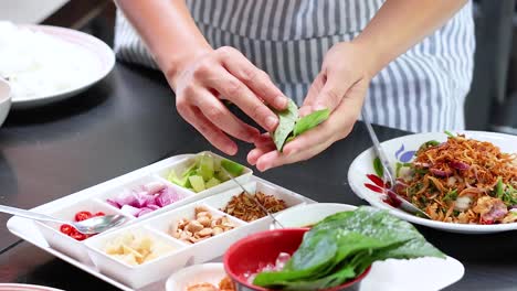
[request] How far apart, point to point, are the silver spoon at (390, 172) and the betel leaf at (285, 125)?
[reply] 0.22 metres
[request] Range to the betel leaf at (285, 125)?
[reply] 1.71 metres
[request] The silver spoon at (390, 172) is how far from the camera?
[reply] 1.87 metres
